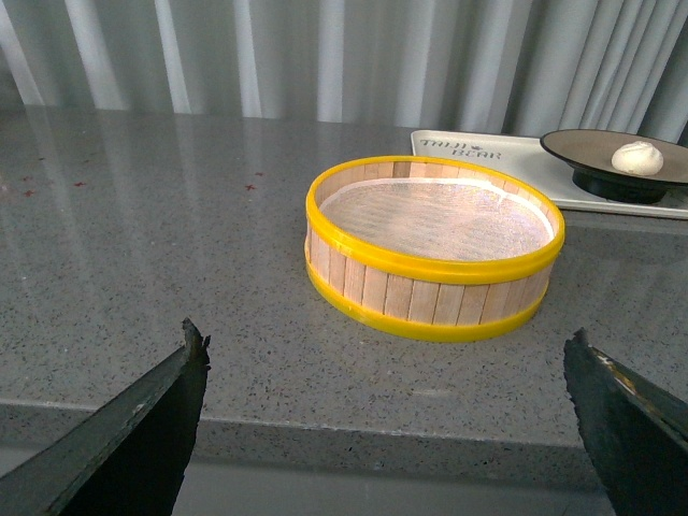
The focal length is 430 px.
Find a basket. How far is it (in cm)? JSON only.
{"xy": [414, 295], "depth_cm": 29.6}
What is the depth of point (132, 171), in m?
0.57
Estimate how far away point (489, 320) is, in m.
0.31
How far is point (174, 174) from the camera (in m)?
0.56
